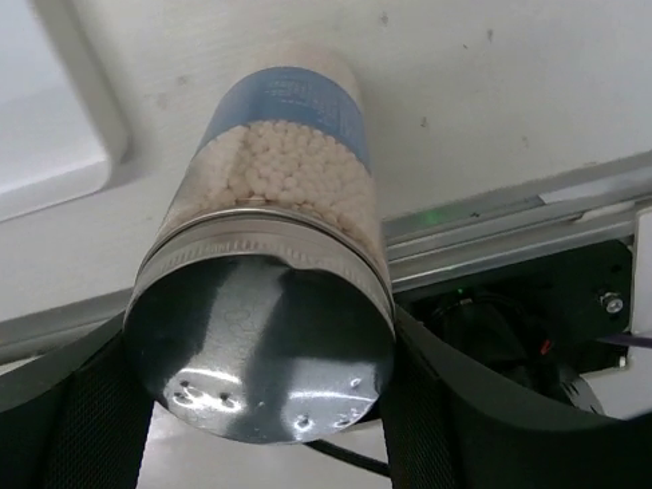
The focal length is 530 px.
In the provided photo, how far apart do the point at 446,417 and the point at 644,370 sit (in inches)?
14.38

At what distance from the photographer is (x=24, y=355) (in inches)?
13.45

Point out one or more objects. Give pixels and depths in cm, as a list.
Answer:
- silver cap [261,343]: 10.5 cm
- metal rail [533,223]: 31.4 cm

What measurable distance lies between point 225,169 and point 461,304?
219mm

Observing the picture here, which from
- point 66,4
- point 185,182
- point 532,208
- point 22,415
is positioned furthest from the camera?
point 532,208

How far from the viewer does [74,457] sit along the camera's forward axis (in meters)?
0.085

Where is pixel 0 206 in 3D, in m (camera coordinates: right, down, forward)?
(-0.173, -0.020, 0.266)

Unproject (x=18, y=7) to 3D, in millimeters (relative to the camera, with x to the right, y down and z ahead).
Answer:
(-139, -107, 226)

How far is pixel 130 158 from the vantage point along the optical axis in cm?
27.1

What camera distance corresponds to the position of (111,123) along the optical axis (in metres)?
0.254

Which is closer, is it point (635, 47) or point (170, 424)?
point (635, 47)

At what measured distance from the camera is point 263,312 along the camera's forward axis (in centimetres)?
10.1

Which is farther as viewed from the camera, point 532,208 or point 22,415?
point 532,208

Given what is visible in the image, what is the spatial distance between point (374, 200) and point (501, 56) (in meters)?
0.161

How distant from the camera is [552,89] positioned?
0.269m

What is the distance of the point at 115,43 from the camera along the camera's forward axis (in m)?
0.241

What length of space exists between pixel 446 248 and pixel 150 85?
19.0 centimetres

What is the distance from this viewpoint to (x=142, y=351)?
0.107m
